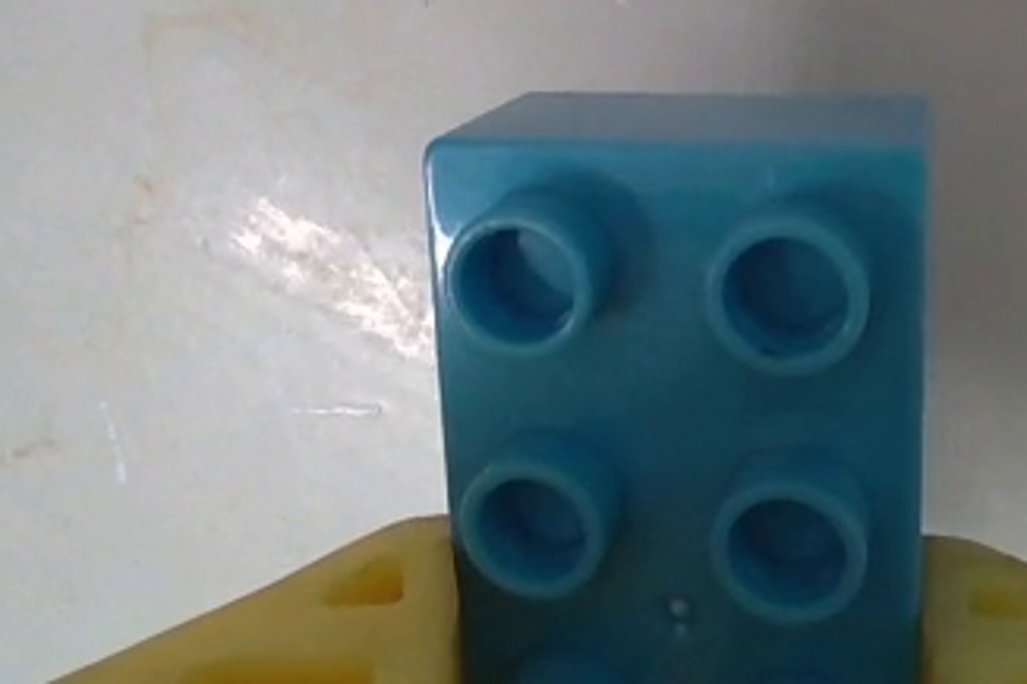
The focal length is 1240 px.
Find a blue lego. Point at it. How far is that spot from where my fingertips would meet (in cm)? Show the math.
Where the fingertips would meet: pixel (698, 603), depth ≈ 9.4 cm
Blue lego: pixel (682, 278), depth ≈ 7.5 cm
Ahead = object depth − fingertip depth = 7.5 − 9.4 = -1.9 cm
Right of the fingertips ≈ -0.1 cm
Down from the fingertips ≈ -2.7 cm
Total distance = √(ahead² + right² + down²) = √((-1.9)² + (-0.1)² + (-2.7)²) = 3.3 cm
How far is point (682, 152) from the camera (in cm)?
7.4
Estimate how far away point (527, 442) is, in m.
0.077
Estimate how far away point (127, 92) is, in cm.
14.0
